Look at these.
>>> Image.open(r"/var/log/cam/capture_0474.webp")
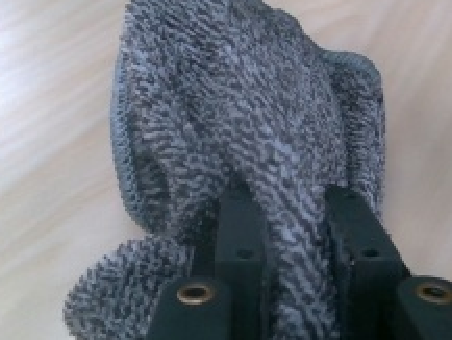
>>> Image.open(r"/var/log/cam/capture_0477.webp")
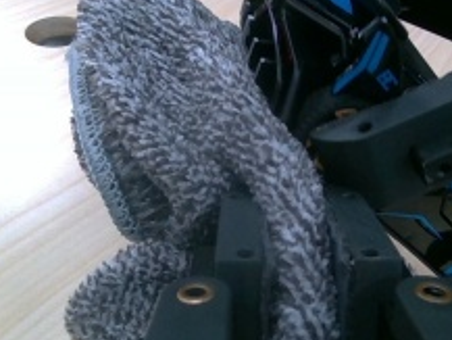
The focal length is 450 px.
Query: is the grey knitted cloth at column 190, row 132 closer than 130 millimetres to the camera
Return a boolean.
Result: true
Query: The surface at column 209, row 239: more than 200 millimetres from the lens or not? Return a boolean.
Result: false
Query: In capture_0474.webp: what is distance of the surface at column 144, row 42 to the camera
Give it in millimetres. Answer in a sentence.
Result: It's about 106 millimetres away.
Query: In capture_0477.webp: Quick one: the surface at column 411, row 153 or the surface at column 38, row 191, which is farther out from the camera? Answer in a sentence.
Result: The surface at column 38, row 191 is further.
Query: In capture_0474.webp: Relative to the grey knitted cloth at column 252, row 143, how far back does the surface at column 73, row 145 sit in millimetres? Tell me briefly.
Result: Roughly 99 millimetres.
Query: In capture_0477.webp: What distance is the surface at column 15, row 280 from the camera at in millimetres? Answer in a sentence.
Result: That's 222 millimetres.
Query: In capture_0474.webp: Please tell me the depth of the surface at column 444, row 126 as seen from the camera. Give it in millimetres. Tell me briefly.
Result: 222 millimetres from the camera.
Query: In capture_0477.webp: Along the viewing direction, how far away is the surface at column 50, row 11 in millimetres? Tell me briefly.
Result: About 406 millimetres from the camera.
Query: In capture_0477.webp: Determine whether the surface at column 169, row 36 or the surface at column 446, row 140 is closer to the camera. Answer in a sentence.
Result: That would be the surface at column 446, row 140.
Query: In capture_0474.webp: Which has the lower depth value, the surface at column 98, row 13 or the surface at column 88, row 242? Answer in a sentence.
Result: Pretty sure it's the surface at column 88, row 242.
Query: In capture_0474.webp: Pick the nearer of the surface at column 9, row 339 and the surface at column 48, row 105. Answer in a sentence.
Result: The surface at column 9, row 339 is closer to the camera.
